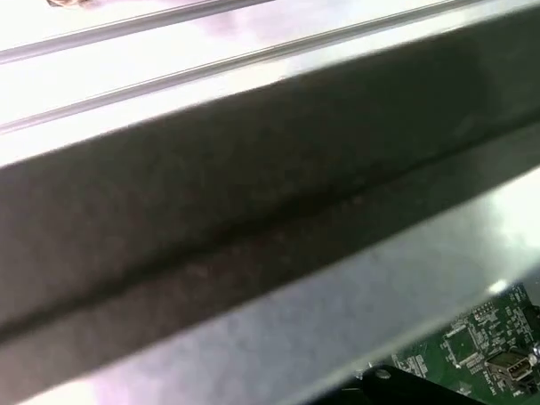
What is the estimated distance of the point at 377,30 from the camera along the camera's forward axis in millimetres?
216

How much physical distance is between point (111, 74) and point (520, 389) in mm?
272

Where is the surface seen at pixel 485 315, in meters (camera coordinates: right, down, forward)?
(0.117, 0.061, 0.189)

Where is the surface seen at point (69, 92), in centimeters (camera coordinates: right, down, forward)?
(-10.0, -5.5, 17.4)

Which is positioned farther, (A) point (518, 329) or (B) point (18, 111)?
(A) point (518, 329)

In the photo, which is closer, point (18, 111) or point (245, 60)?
point (18, 111)

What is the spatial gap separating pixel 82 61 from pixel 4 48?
0.123 feet

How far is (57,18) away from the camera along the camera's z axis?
0.186 metres

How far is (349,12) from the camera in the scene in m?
0.215

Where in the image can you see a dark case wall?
[253, 190]

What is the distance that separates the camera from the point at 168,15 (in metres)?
0.198

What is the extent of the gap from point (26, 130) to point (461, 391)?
0.251 m

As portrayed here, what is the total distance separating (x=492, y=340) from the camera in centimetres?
18.7

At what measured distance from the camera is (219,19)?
202 mm

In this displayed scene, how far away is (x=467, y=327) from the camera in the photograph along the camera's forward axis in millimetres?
186

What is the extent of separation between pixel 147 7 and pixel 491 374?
0.273 m

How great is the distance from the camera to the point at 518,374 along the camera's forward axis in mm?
173
